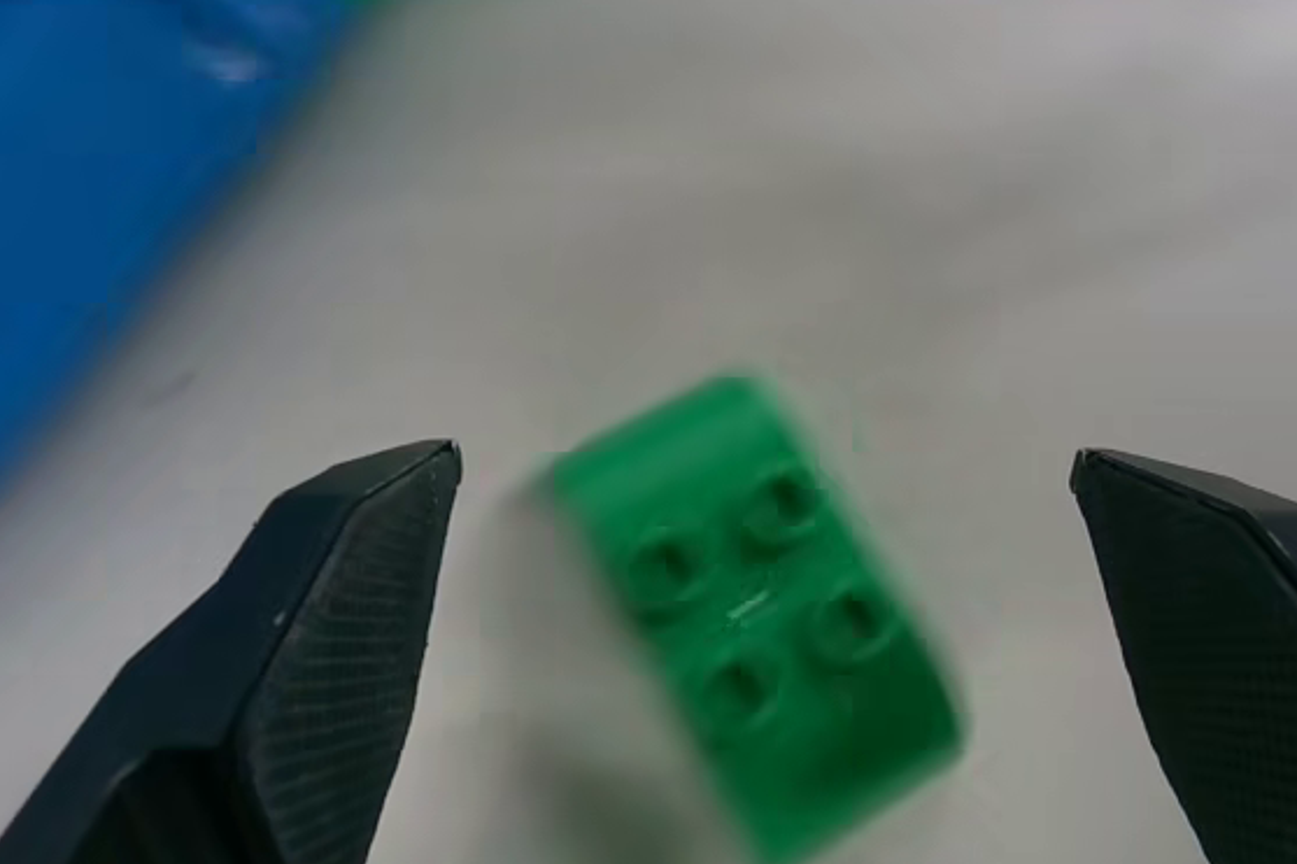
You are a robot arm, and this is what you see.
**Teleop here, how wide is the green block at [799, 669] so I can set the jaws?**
Roughly 1.2 in.

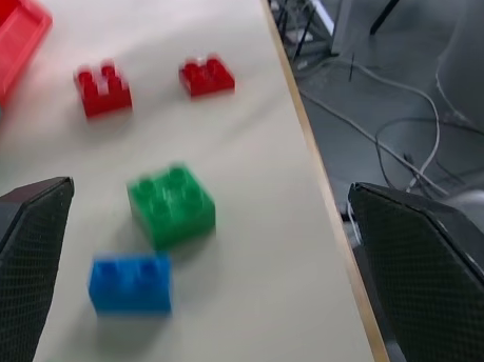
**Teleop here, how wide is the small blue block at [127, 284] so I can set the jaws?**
Roughly 1.3 in.

